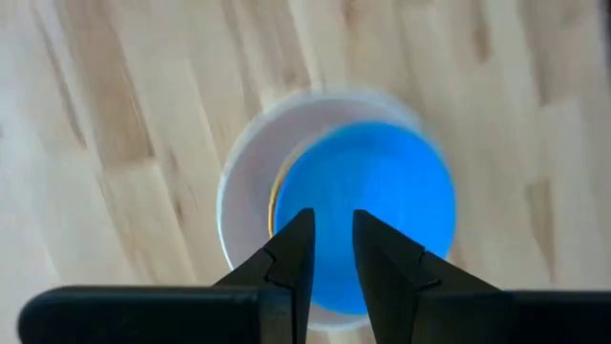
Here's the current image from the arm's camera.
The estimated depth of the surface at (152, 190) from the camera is 0.233 metres.
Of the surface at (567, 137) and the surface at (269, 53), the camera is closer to the surface at (269, 53).
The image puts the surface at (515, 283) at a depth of 0.305 metres.
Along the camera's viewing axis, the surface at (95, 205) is 0.226 metres out.
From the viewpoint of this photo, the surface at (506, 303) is 0.036 metres away.
